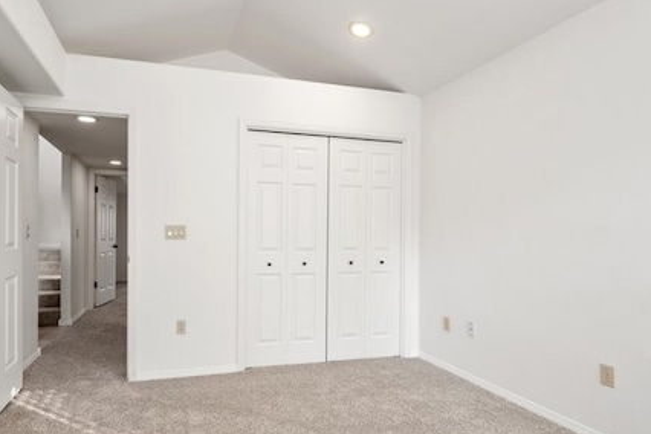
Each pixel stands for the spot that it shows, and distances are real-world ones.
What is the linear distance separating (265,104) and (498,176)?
175 cm

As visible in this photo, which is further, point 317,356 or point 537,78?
point 317,356

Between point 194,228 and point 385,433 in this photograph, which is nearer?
point 385,433

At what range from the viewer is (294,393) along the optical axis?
2.59 metres

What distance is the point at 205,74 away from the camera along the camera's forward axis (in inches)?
116

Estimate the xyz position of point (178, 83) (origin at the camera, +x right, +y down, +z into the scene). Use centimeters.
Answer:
(-110, -98, 287)

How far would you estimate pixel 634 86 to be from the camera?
2.24 metres

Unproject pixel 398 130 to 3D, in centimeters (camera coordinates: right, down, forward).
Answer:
(58, -72, 360)

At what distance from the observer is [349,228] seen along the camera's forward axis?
3.43 m

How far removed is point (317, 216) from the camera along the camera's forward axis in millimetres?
3309

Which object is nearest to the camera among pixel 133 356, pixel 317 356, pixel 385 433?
pixel 385 433

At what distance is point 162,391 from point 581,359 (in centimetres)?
248

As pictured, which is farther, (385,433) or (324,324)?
(324,324)

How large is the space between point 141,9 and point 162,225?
4.93ft

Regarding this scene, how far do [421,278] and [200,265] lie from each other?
192 cm

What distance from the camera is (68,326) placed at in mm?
4128

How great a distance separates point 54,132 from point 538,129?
3.90m

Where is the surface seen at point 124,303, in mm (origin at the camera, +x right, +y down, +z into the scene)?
(-3115, 1338, 5697)

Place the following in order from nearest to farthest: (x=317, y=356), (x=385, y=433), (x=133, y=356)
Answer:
(x=385, y=433) < (x=133, y=356) < (x=317, y=356)

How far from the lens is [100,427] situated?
194cm

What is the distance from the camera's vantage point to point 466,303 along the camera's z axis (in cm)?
316

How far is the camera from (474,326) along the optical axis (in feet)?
10.1

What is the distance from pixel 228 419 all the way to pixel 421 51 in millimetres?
2795
